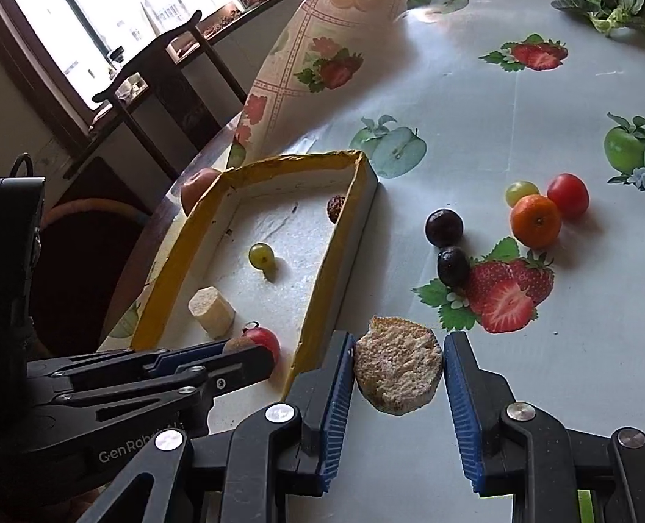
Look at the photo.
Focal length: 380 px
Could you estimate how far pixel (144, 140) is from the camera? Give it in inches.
44.4 inches
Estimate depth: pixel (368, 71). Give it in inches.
16.6 inches
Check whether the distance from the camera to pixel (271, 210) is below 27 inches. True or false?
true
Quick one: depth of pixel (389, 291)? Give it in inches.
10.7 inches
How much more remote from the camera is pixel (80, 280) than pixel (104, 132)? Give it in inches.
7.1 inches
